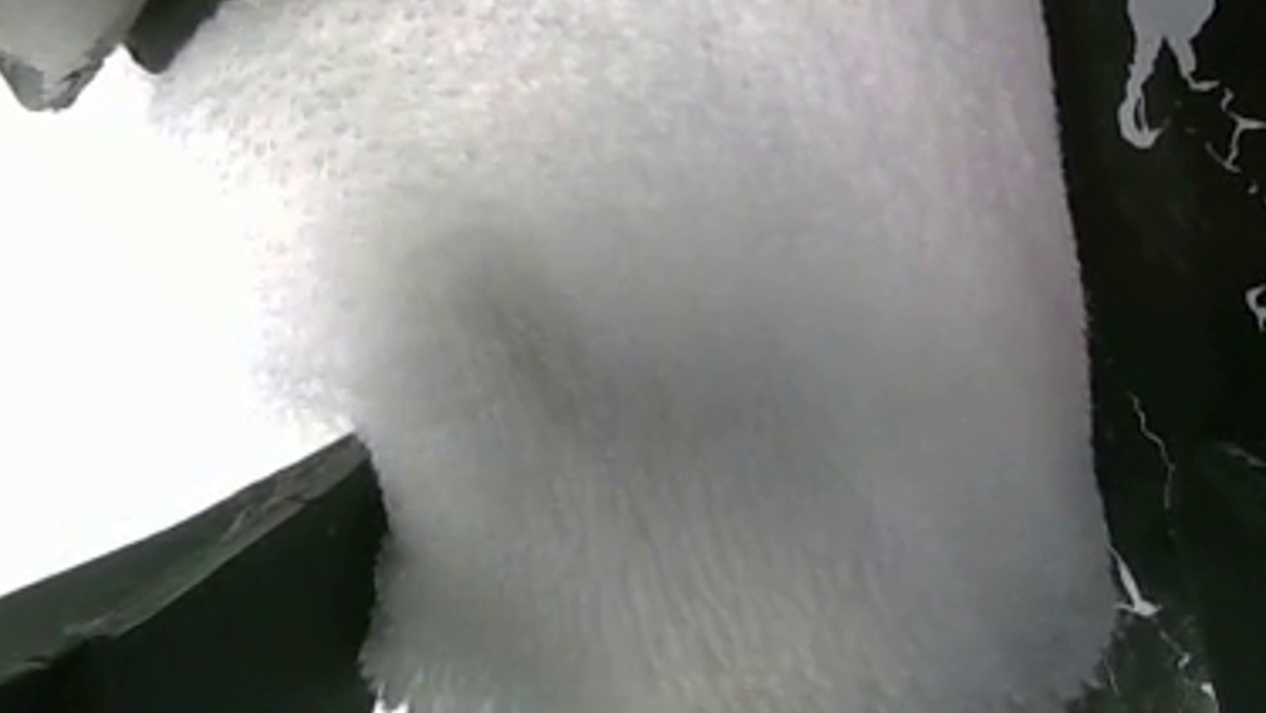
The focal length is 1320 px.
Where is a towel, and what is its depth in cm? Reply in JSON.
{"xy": [626, 150], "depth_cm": 12.0}
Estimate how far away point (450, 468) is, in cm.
12.9
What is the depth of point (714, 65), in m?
0.117
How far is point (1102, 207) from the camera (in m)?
0.152
